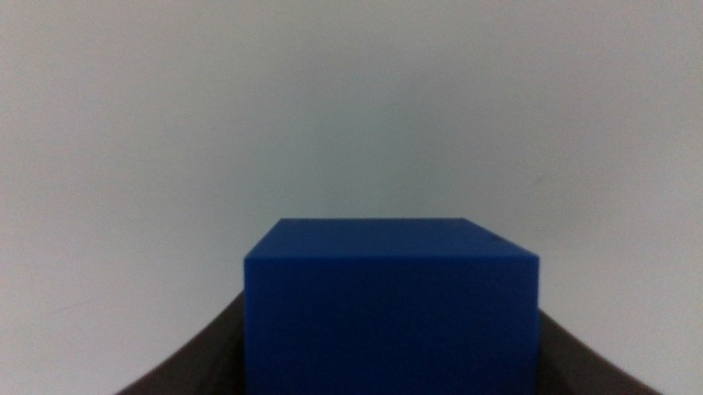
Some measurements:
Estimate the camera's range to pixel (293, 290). Roughly 9.1 cm
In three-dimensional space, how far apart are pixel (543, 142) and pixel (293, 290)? Roughly 12.2 cm
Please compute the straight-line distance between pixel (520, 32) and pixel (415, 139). Roughly 5.1 cm
